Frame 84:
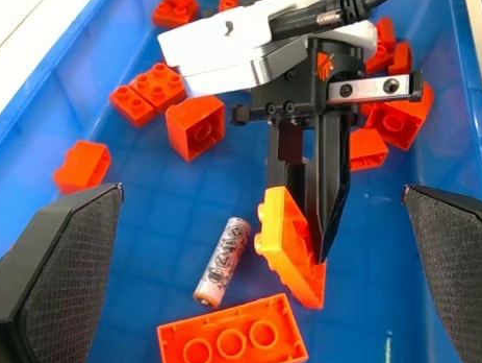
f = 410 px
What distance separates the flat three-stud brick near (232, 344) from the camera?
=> The depth is 17.0 centimeters.
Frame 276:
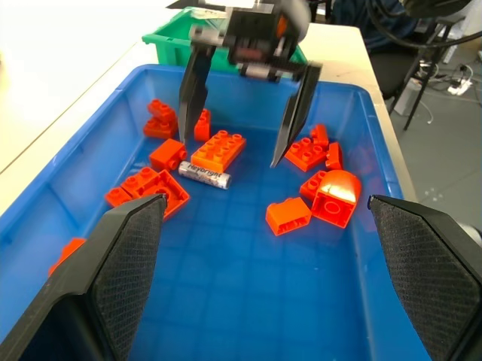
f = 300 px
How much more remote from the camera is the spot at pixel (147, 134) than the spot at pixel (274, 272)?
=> 9.8 centimeters more distance.
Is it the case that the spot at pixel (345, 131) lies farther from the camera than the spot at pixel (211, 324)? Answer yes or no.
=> yes
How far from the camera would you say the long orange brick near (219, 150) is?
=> Roughly 26.6 centimeters.
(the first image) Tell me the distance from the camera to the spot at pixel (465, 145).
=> Somewhere near 19.6 centimeters.
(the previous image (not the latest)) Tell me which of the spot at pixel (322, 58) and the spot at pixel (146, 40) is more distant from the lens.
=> Probably the spot at pixel (146, 40).
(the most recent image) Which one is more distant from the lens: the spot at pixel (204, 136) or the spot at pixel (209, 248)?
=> Looks like the spot at pixel (204, 136).
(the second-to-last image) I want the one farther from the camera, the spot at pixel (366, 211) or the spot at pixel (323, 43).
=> the spot at pixel (366, 211)
